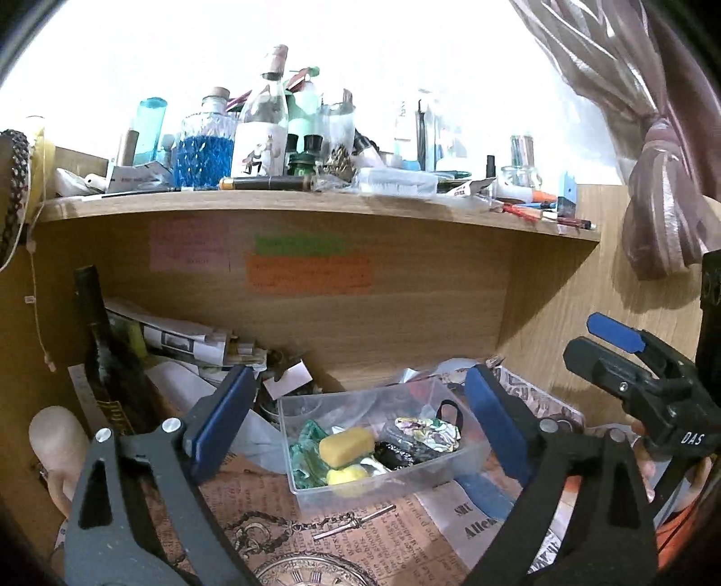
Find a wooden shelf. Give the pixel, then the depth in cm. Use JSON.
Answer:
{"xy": [316, 201], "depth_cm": 20.6}

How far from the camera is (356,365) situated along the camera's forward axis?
50.5cm

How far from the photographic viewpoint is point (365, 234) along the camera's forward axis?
446mm

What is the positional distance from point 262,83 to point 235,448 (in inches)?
16.94

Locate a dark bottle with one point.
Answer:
(108, 361)

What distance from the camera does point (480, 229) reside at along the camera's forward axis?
500 mm

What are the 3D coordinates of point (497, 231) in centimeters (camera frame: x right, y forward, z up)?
(28.2, 51.1, 12.4)

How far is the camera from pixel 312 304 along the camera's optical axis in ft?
1.490

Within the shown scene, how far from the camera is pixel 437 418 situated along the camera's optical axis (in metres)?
0.353

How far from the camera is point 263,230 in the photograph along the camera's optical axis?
40.2 cm

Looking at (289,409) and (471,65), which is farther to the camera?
(471,65)

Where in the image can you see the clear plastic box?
[469,455]

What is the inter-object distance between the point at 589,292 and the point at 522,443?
0.445m

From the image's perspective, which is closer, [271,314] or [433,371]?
[271,314]

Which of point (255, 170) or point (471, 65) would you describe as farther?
point (471, 65)

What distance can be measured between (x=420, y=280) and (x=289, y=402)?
0.999 ft

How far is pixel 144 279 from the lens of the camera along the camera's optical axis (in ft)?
1.182

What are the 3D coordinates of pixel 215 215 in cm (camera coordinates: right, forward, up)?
(-22.2, 37.3, 11.8)

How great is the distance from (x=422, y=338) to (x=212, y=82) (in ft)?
2.031

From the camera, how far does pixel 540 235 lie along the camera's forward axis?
1.482 ft
